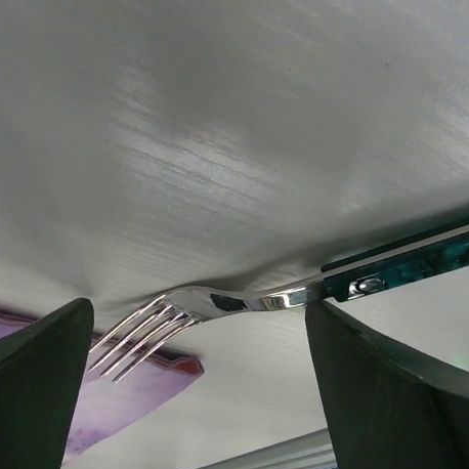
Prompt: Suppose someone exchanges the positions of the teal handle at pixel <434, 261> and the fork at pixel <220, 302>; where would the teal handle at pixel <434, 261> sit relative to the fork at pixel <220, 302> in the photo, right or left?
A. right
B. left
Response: B. left

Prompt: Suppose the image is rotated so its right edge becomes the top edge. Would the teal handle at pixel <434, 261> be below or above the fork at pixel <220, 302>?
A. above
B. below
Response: A. above

